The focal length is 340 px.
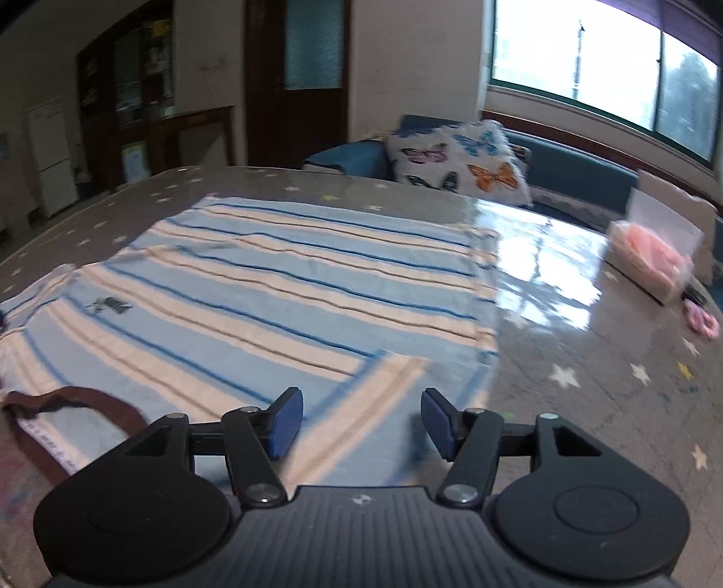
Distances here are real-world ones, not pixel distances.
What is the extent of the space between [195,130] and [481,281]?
2913 millimetres

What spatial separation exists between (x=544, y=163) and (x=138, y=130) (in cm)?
250.4

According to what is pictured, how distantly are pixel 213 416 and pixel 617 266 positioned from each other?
473 millimetres

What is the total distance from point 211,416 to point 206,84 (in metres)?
2.87

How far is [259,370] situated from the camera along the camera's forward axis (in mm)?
204

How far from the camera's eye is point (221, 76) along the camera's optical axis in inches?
76.18

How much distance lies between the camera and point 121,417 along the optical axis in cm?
16.0

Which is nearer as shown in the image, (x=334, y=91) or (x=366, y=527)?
(x=366, y=527)

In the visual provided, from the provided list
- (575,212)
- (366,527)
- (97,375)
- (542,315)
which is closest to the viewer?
(366,527)

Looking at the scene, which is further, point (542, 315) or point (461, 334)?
point (542, 315)

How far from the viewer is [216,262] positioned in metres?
0.31

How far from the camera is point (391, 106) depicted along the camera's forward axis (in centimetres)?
172.4

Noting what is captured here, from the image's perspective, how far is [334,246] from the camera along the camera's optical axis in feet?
1.13

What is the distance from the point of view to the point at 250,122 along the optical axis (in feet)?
6.99

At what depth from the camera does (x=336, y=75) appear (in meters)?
2.01

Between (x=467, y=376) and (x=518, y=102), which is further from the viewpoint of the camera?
(x=518, y=102)

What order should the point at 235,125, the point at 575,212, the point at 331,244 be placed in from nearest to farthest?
the point at 331,244, the point at 575,212, the point at 235,125

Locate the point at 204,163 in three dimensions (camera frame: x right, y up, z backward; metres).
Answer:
(-1.338, 1.284, -2.446)

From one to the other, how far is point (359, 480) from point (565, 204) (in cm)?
182.5

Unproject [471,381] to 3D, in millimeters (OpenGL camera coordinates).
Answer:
(67, -41, -193)

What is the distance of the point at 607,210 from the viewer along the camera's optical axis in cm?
136.9

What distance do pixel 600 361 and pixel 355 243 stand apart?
26.5 centimetres

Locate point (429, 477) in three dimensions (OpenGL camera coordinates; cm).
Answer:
(3.4, -8.1, -15.0)
